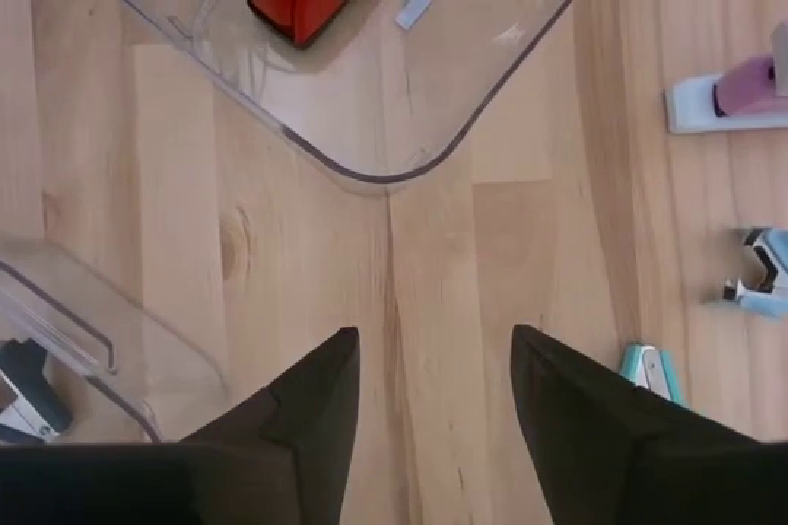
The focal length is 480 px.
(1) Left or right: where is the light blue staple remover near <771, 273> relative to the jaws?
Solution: The answer is right.
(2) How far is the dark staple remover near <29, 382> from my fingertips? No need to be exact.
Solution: 23 cm from the fingertips.
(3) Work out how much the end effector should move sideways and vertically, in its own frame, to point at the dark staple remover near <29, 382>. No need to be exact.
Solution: Move the gripper 19 cm left and 8 cm down.
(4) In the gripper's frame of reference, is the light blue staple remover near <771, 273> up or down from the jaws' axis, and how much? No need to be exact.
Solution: Shift 4 cm down.
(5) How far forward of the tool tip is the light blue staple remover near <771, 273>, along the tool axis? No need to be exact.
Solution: 14 cm.
